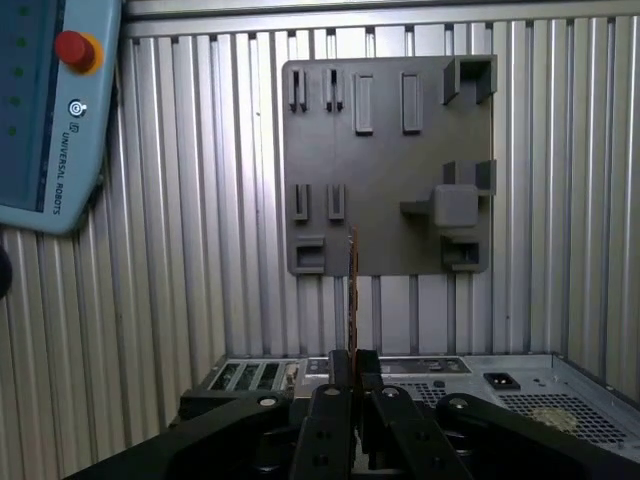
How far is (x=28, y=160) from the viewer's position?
0.381 metres

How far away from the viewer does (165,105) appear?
0.405 meters

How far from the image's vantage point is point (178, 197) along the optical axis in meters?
0.412

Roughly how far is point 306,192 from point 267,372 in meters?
0.178

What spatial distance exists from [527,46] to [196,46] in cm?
33.5

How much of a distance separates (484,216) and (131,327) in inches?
15.32

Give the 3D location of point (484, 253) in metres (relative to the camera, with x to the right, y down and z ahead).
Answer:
(0.166, 0.009, 0.399)

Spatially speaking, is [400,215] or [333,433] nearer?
[333,433]

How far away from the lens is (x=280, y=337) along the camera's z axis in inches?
16.57

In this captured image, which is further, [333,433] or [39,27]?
[39,27]

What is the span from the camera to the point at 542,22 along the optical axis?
1.271 feet

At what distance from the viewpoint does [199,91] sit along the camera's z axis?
40.4 centimetres

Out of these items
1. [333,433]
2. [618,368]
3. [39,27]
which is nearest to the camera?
[333,433]

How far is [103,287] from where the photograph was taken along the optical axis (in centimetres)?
42.2

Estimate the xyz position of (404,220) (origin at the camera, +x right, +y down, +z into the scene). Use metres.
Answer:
(0.085, -0.024, 0.400)

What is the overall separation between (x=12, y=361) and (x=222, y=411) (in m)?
0.467

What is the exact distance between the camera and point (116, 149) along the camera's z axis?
40.9 centimetres

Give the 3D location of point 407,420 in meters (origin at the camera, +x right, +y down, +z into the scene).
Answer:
(0.022, 0.045, 0.100)

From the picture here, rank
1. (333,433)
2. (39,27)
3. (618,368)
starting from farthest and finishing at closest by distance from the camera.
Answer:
(618,368), (39,27), (333,433)

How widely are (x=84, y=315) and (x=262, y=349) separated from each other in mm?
200

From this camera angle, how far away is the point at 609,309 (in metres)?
0.407

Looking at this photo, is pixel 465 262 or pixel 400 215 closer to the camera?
pixel 465 262

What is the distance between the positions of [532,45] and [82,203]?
0.472 m
